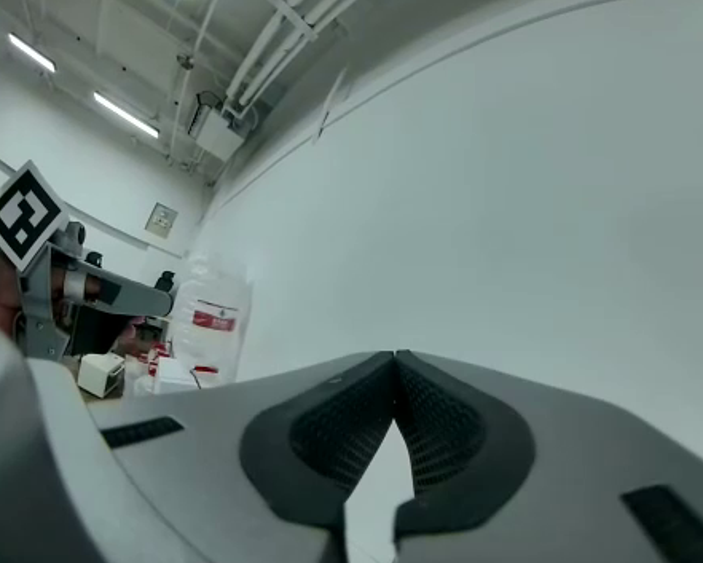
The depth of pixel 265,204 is 1.39 m.
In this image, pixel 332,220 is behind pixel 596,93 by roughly 0.54 m.
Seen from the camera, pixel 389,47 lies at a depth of 1.04 m.
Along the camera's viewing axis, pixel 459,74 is 0.52 m out.
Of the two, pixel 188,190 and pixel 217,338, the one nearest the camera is pixel 217,338.
